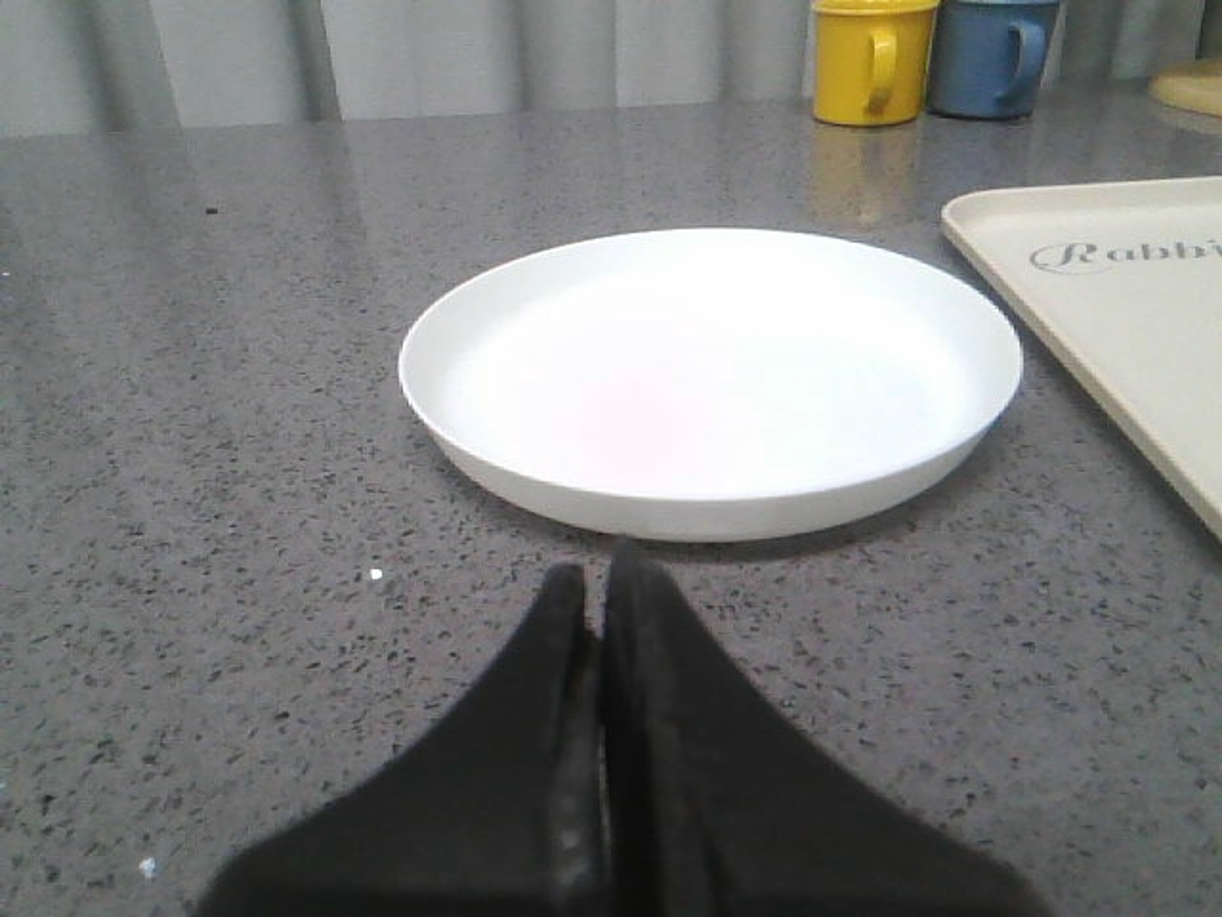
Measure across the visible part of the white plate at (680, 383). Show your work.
Actual span: about 17.0 cm
Edge pixels: (401, 384), (1016, 384)
Span in the image = 1016 - 401 = 615 px
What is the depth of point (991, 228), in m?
0.411
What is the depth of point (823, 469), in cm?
25.4
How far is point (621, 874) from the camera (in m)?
0.089
